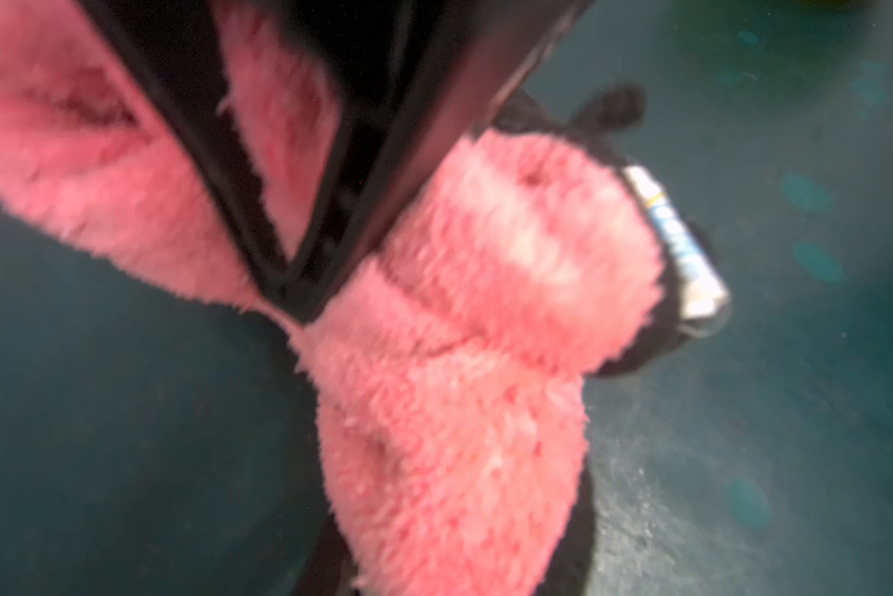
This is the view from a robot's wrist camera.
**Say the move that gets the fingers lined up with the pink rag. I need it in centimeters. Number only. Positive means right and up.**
[1.2, 6.3]

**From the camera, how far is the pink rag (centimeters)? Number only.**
5.3

